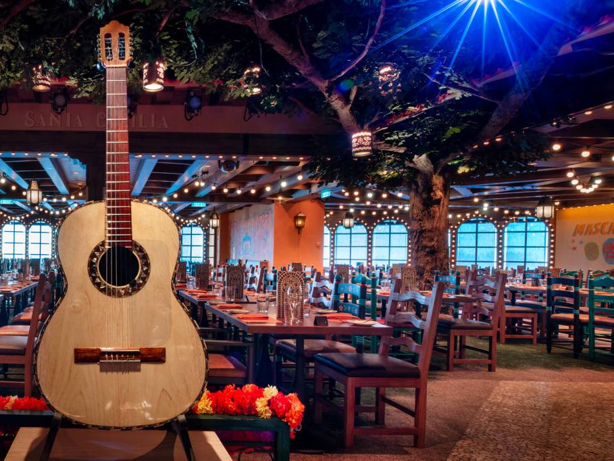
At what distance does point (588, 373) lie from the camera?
5.76m

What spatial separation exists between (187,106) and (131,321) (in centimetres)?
636

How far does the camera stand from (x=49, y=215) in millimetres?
24739

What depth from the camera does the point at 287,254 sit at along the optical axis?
1580 cm

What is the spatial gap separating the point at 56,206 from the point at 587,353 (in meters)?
19.2

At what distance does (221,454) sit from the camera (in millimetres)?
1612

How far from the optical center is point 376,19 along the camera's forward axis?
13.9ft

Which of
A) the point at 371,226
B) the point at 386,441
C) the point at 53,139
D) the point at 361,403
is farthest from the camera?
the point at 371,226

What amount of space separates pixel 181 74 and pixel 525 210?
1648 cm

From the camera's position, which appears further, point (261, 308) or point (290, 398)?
point (261, 308)

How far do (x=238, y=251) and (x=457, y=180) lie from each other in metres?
13.3

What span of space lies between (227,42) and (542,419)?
379 centimetres

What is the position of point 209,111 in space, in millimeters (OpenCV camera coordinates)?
(-1449, -1764, 8284)

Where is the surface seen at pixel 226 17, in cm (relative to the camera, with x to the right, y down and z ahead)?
(-57, -150, 396)

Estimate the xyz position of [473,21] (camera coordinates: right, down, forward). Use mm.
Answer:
(1366, -1706, 4580)

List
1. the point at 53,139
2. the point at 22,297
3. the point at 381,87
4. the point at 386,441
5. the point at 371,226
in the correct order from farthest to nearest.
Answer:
the point at 371,226 > the point at 22,297 > the point at 53,139 > the point at 381,87 > the point at 386,441

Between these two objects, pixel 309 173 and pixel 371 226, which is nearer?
pixel 309 173

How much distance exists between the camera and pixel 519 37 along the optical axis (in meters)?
4.84

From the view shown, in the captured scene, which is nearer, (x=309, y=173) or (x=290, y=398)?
(x=290, y=398)

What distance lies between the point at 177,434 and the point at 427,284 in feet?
21.0

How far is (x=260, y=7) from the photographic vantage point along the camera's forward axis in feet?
12.7

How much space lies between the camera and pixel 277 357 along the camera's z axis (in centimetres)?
547

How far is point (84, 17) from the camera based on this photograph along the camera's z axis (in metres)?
3.66
